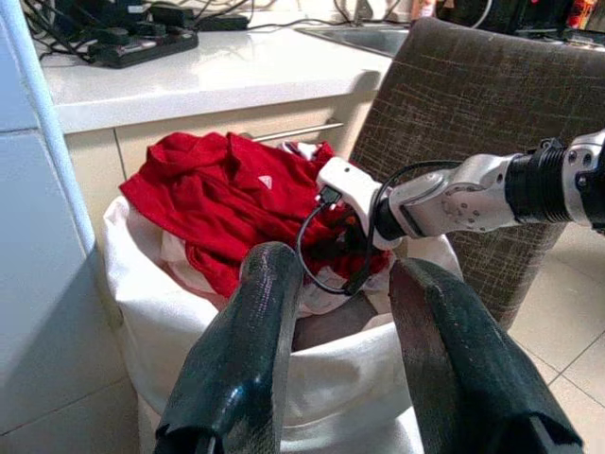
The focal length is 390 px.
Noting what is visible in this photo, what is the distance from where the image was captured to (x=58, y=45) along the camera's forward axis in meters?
0.695

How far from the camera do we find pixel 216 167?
429 mm

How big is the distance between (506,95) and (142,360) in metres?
0.528

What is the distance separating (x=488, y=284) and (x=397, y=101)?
0.328 meters

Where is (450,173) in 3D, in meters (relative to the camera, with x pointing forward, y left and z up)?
(0.323, -0.121, 0.044)

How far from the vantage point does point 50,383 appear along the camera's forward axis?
37.8cm

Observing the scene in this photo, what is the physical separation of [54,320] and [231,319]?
0.357m

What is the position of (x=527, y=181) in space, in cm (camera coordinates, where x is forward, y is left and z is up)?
(27.0, -15.6, 3.2)

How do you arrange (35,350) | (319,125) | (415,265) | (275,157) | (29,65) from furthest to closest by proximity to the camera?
(319,125), (275,157), (35,350), (29,65), (415,265)

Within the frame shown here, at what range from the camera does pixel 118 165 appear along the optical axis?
543mm

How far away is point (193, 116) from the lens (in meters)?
0.577

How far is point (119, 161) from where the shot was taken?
0.540 m

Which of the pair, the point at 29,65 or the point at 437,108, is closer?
the point at 29,65

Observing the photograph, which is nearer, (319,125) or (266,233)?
(266,233)

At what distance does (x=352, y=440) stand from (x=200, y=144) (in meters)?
0.335

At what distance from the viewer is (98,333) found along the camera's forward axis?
0.381 metres

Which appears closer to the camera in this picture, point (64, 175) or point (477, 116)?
point (64, 175)

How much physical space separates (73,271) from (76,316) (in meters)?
0.051

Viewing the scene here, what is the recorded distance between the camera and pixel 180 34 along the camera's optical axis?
2.708 feet

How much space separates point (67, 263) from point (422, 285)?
0.334 meters

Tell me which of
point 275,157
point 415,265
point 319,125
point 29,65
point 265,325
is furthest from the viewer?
point 319,125

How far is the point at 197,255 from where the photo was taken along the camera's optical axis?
0.372 meters

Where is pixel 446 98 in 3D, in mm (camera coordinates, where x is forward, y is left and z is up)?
(570, -209, 189)
